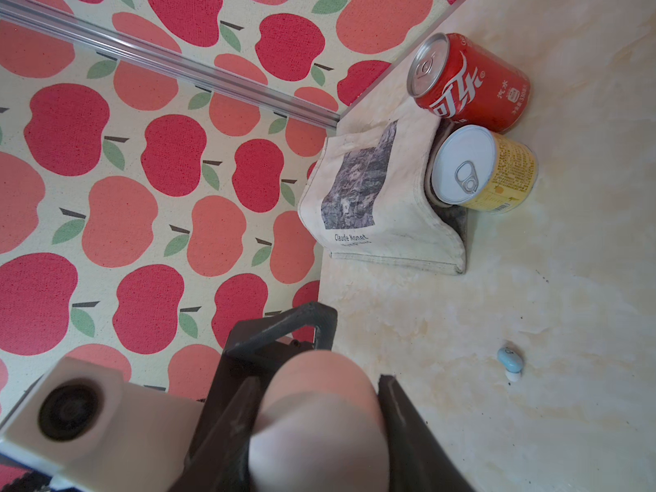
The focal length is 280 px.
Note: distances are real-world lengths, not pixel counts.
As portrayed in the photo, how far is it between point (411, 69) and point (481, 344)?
0.284 m

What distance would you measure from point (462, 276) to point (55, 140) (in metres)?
0.800

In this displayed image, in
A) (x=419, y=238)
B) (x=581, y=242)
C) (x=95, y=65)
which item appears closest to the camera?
(x=581, y=242)

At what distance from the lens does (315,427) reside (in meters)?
0.077

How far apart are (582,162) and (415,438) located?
288 mm

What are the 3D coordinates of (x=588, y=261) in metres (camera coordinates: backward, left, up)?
(-0.236, -0.213, -0.012)

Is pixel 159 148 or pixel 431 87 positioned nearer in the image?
pixel 431 87

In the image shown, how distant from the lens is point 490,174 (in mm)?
258

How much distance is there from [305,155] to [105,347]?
0.649 meters

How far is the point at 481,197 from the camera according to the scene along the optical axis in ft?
0.895

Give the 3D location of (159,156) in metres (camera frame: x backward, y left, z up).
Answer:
(-0.631, 0.401, 0.200)

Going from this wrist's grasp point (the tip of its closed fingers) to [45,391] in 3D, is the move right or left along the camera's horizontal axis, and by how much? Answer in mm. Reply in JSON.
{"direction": "left", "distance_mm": 96}

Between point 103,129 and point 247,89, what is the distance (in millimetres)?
341

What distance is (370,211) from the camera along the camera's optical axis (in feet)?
1.294

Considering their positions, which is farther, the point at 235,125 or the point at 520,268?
the point at 235,125

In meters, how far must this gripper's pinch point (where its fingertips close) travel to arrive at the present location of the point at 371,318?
0.414

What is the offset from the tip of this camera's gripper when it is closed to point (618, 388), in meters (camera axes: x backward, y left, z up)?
(-0.116, -0.214, -0.049)

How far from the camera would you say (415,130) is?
0.380 metres

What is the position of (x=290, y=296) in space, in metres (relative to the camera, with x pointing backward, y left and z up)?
(-0.763, 0.105, -0.129)

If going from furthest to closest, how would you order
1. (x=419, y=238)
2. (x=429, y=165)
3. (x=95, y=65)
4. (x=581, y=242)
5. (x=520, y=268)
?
(x=95, y=65), (x=419, y=238), (x=429, y=165), (x=520, y=268), (x=581, y=242)

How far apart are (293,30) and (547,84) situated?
45.8 centimetres

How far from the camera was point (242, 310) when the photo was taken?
0.704 metres

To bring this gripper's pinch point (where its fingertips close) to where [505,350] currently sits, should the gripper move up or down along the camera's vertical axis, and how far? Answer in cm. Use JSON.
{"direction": "down", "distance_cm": 4.5}

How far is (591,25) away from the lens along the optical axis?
25.2 cm

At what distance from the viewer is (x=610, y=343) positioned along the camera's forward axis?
0.219 metres

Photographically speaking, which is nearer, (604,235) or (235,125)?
(604,235)

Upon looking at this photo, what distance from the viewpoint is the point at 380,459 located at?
7.7 centimetres
